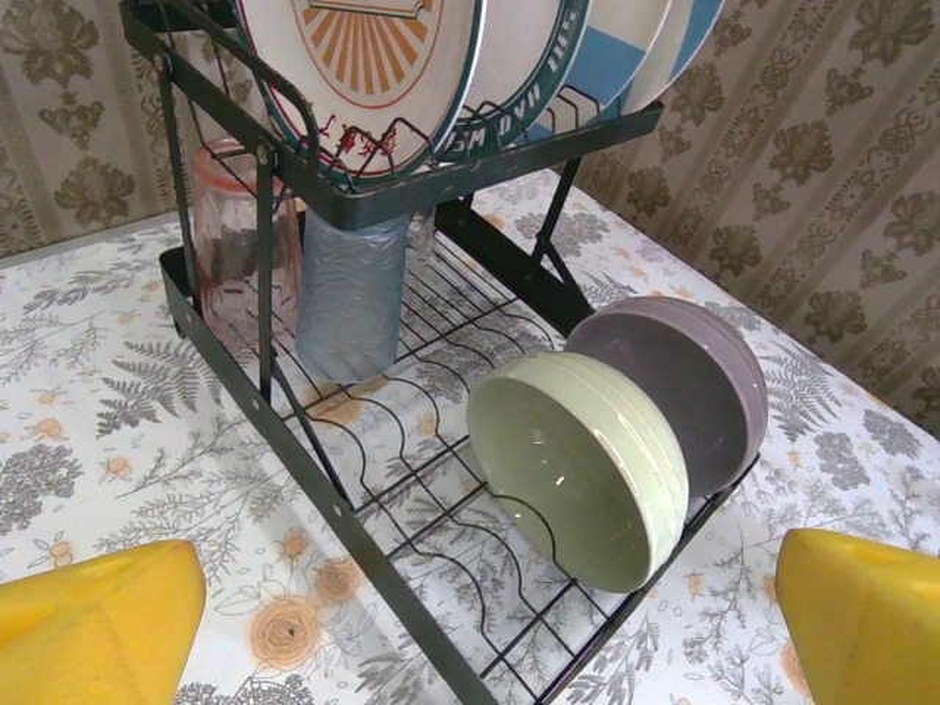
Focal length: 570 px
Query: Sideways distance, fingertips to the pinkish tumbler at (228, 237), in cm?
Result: Left by 16.7 centimeters
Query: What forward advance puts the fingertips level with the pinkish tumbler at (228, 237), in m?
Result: Approx. 0.304 meters
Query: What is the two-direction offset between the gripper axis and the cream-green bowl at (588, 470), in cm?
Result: Right by 7.3 centimeters / down by 16.7 centimeters
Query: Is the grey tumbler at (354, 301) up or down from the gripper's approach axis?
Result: Down
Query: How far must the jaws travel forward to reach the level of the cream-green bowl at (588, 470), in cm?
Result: Approx. 24.3 centimeters
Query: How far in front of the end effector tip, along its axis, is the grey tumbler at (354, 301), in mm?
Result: Approx. 301 millimeters
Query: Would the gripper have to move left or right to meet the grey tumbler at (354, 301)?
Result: Left
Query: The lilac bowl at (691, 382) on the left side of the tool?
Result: No
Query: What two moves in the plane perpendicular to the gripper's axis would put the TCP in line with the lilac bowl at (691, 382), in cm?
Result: Right by 13.6 centimeters / down by 10.5 centimeters
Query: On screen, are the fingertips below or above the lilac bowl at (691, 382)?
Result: Below
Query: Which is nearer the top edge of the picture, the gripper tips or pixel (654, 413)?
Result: Pixel (654, 413)
